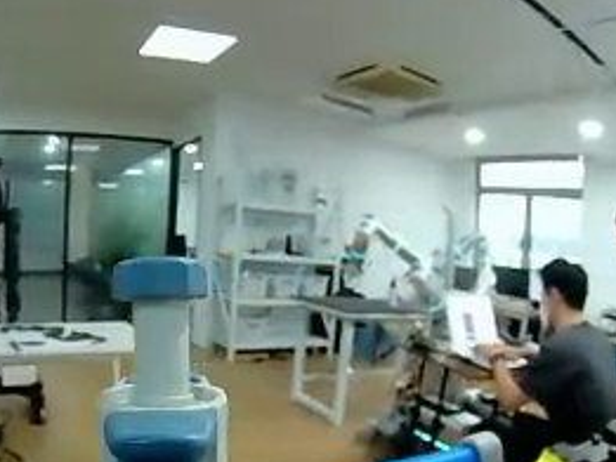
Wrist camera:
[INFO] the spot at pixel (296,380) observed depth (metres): 3.5
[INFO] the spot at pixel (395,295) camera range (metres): 3.6
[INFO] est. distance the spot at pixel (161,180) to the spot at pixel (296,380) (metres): 3.4
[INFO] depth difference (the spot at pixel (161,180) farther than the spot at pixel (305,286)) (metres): 0.9
